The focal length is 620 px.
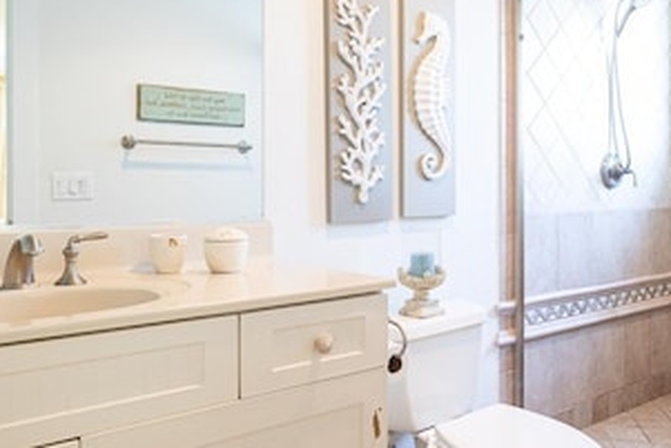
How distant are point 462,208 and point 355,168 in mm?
476

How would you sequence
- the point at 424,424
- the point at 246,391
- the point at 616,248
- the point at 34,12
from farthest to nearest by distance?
the point at 616,248, the point at 424,424, the point at 34,12, the point at 246,391

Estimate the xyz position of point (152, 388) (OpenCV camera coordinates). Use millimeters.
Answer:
(-271, 248, 1002)

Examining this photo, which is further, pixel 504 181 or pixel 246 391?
pixel 504 181

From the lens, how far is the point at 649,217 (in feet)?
8.93

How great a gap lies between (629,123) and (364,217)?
1507 millimetres

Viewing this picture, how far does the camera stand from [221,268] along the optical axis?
56.7 inches

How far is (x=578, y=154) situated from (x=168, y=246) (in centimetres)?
174

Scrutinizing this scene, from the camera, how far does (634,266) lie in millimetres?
2658

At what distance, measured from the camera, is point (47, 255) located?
4.60ft

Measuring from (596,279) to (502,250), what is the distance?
58cm

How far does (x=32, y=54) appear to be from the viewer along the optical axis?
55.6 inches

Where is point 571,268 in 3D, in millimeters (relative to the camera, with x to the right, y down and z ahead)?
(956, 176, 2426)

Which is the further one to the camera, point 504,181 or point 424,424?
point 504,181

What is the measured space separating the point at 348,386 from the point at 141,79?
0.88m

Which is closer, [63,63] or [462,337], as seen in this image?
[63,63]

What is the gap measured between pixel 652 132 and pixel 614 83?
1.11 feet

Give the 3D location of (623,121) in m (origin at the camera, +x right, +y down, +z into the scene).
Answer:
(1.27, -0.45, 2.60)

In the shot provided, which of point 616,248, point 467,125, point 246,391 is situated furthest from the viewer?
point 616,248

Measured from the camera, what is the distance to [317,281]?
1.24 metres

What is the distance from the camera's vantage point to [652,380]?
8.89 ft

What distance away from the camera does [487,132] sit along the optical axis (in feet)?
7.07

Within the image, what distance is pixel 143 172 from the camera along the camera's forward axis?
1.54 metres
